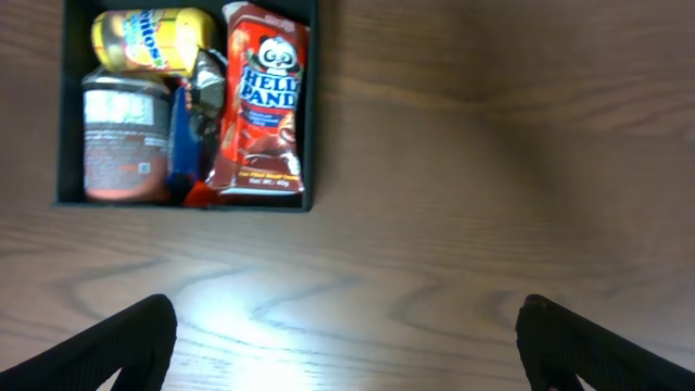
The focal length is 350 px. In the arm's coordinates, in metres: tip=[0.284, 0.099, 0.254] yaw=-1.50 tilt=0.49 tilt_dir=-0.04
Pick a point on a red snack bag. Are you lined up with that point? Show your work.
Red snack bag: pixel (256, 161)
Where the gripper would land: (329, 242)
Error right in the image ~ -0.056 m
Error up in the image ~ 0.068 m
Image right, in the arm's axes = (cos(yaw), sin(yaw)) = (cos(-1.50), sin(-1.50)) = (0.071, -0.997)
Image up, in the arm's axes = (-sin(yaw), cos(yaw)) = (0.997, 0.071)
Move = error right * image right + error up * image up = -0.056 * (0.071, -0.997) + 0.068 * (0.997, 0.071) = (0.064, 0.061) m
Target = tip + move = (0.284, 0.099) + (0.064, 0.061) = (0.348, 0.160) m
Distance to move = sqrt(0.064**2 + 0.061**2) = 0.088 m
Lined up (within 0.02 m)? 0.088 >= 0.02, so no
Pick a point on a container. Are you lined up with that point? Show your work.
Container: pixel (76, 61)
Where the gripper would land: (329, 242)
Error right in the image ~ -0.217 m
Error up in the image ~ 0.157 m
Image right, in the arm's axes = (cos(yaw), sin(yaw)) = (cos(-1.50), sin(-1.50)) = (0.071, -0.997)
Image up, in the arm's axes = (-sin(yaw), cos(yaw)) = (0.997, 0.071)
Move = error right * image right + error up * image up = -0.217 * (0.071, -0.997) + 0.157 * (0.997, 0.071) = (0.141, 0.227) m
Target = tip + move = (0.284, 0.099) + (0.141, 0.227) = (0.425, 0.326) m
Distance to move = sqrt(0.141**2 + 0.227**2) = 0.267 m
Lined up (within 0.02 m)? 0.267 >= 0.02, so no
